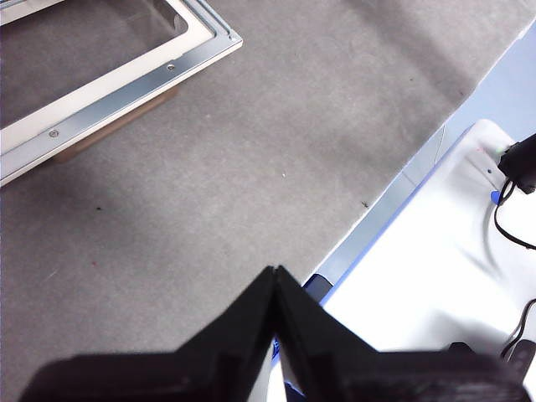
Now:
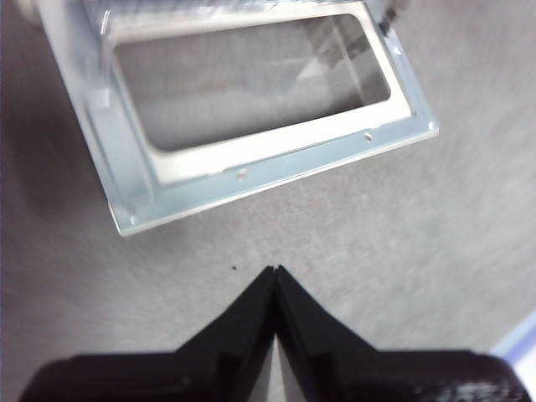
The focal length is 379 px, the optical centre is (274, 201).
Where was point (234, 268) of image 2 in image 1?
[98, 209]
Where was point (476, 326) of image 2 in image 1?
[351, 185]
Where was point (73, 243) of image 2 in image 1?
out of view
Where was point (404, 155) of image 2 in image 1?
[237, 71]
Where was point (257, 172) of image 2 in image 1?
[72, 124]
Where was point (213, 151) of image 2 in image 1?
[28, 120]
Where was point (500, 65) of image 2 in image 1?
out of view
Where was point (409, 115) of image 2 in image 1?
[210, 37]
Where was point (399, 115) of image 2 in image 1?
[200, 40]
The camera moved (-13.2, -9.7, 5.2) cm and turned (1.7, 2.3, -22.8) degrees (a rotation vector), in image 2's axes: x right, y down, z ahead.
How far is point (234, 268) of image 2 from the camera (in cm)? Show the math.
In image 1: (98, 209)
Lens distortion: small
With the camera's turn undone = (98, 209) rotated by (-1.7, -2.3, 22.8) degrees = (89, 147)
Parallax in x = 89 − 234 = -145 px
Pixels from centre = 89 − 274 = -185 px
Depth = (focal length × move right − pixels from centre × move ahead) / parallax = (379 × (-13.2) − (-185) × 5.2) / (-145) = (-5002.8 − (-962)) / (-145) = -4040.8 / (-145) = 27.9 cm
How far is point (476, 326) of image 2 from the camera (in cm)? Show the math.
In image 1: (351, 185)
Lens distortion: small
With the camera's turn undone = (351, 185) rotated by (-1.7, -2.3, 22.8) degrees = (334, 224)
Parallax in x = 334 − 476 = -142 px
Pixels from centre = 334 − 274 = 60 px
Depth = (focal length × move right − pixels from centre × move ahead) / parallax = (379 × (-13.2) − 60 × 5.2) / (-142) = (-5002.8 − 312) / (-142) = -5314.8 / (-142) = 37.4 cm
